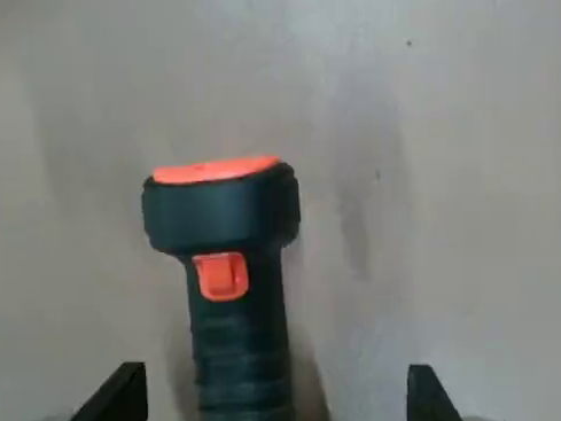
From the lens, the point at 528,133 is about 7.2 inches away.
Measured from the camera, the scanner at 230,278 is 5.0 inches away.
The distance of the point at 263,412 from the scanner at 230,278 is about 1.7 inches.
The range from the camera to the point at 394,275 is 7.6 inches.
